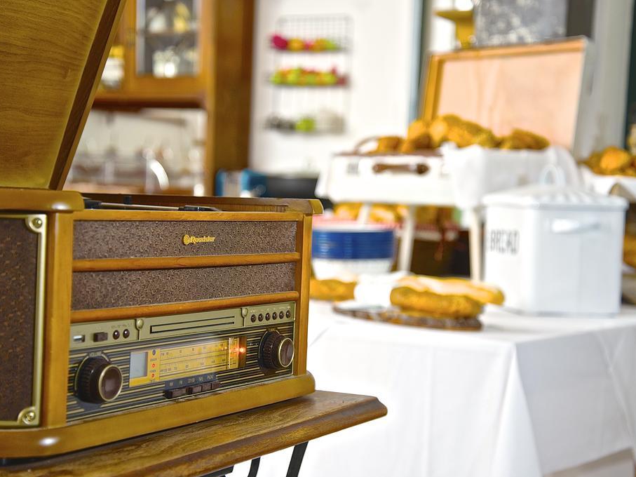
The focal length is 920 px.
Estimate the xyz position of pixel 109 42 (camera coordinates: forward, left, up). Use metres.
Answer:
(0.91, 0.21, 0.19)

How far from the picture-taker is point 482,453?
5.00ft

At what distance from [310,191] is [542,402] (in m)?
2.91

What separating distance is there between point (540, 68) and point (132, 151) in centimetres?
306

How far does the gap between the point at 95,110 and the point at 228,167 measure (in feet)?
3.27

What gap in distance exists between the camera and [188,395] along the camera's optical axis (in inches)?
33.1

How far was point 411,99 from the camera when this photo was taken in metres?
4.28

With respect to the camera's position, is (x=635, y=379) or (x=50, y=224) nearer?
(x=50, y=224)

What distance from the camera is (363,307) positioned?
5.98 feet

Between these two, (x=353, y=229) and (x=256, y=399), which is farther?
(x=353, y=229)

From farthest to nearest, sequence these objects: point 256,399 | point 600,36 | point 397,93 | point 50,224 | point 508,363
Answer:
1. point 397,93
2. point 600,36
3. point 508,363
4. point 256,399
5. point 50,224

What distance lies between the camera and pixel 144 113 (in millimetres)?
5241

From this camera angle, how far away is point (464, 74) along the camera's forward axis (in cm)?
279

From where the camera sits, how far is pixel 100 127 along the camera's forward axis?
529 cm

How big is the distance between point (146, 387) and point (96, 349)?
6cm

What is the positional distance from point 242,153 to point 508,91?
2.37 m

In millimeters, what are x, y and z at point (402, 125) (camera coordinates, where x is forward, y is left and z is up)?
(4386, -401, 540)

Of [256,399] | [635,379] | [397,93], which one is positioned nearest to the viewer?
[256,399]

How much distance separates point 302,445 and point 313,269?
145 cm

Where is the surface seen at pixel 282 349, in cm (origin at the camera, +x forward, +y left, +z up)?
(93, 4, -11)

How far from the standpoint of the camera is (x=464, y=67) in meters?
2.79

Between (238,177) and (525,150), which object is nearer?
(525,150)

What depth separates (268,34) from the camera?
4.80 m
